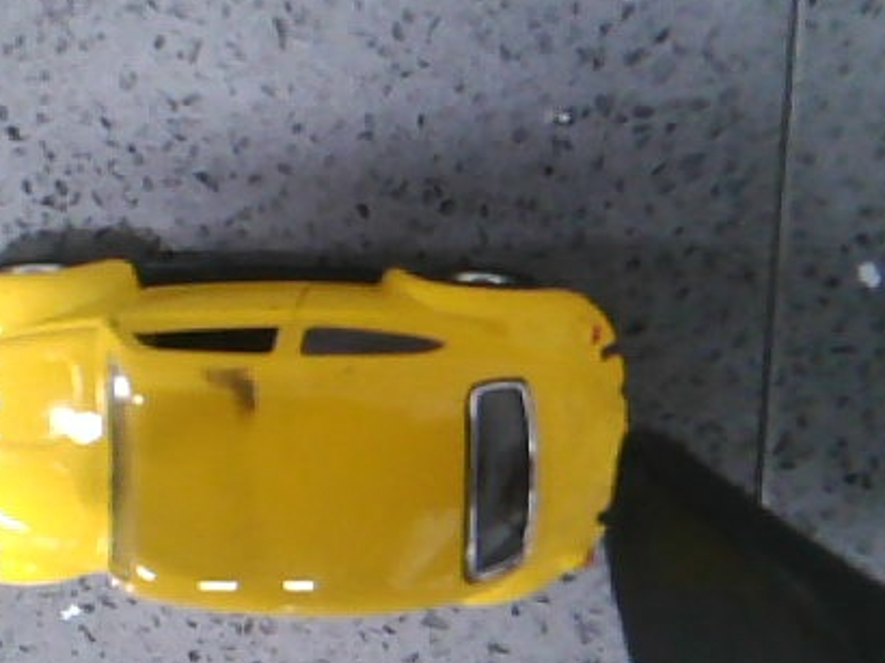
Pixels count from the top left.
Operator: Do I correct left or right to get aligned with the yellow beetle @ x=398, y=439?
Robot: The answer is right.
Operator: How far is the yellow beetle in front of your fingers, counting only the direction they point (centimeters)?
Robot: Close to 1.8 centimetres.
